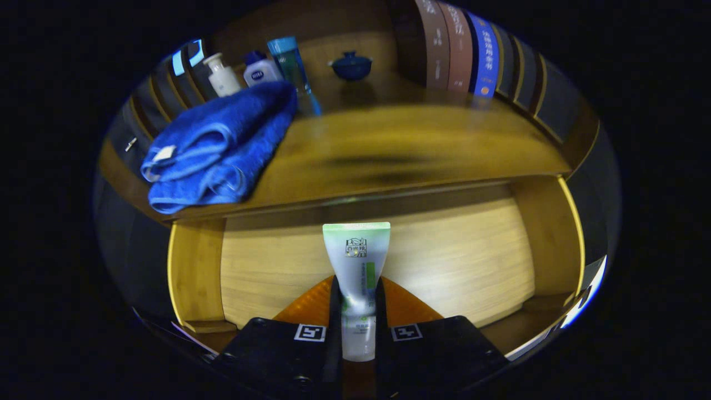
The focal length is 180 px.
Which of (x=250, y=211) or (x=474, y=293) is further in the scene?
(x=474, y=293)

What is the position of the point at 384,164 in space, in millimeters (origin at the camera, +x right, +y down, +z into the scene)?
(18, -36, 130)

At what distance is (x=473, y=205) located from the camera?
8.53 inches

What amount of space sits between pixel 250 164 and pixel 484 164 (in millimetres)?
188

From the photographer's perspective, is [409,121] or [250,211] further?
[409,121]

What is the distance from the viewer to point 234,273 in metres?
0.213

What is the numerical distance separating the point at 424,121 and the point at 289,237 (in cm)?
22.8

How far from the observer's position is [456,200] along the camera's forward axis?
0.224 metres

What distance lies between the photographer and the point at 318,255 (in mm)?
215

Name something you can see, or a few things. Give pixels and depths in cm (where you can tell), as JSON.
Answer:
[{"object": "folded blue towel", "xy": [216, 150], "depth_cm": 10.3}, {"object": "bottles", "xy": [261, 69]}, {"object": "open wooden drawer", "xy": [444, 261], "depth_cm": 19.1}, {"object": "brown wooden desk", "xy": [400, 150], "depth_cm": 13.6}, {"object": "dark blue lidded bowl", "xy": [351, 65]}]

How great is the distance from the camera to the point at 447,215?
217 millimetres

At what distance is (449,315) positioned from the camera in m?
0.157

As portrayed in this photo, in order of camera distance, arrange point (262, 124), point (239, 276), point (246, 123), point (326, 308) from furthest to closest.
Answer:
point (239, 276) > point (262, 124) > point (246, 123) > point (326, 308)

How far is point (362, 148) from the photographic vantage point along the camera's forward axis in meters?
0.142

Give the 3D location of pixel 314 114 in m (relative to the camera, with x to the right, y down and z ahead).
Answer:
(-0.054, -0.125, 0.183)

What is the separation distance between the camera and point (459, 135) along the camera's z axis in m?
0.139

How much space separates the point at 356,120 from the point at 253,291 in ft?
0.922
